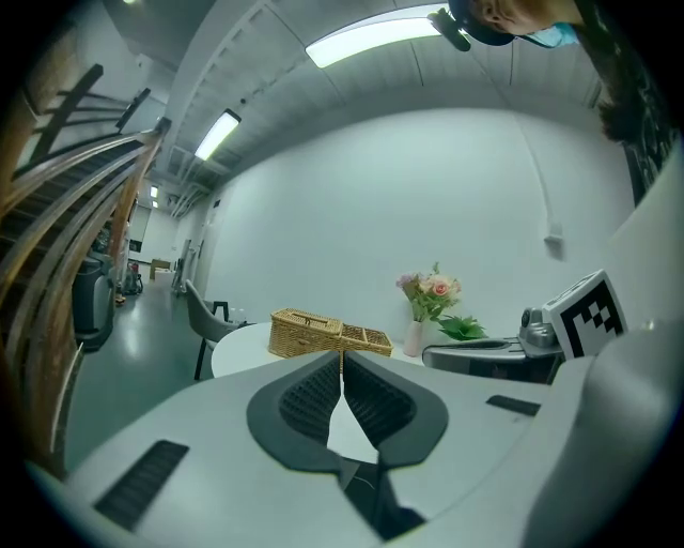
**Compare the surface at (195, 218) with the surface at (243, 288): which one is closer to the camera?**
The surface at (243, 288)

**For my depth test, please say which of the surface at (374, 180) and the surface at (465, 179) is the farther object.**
The surface at (374, 180)

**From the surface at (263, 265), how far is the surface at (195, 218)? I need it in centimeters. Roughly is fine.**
About 382 centimetres

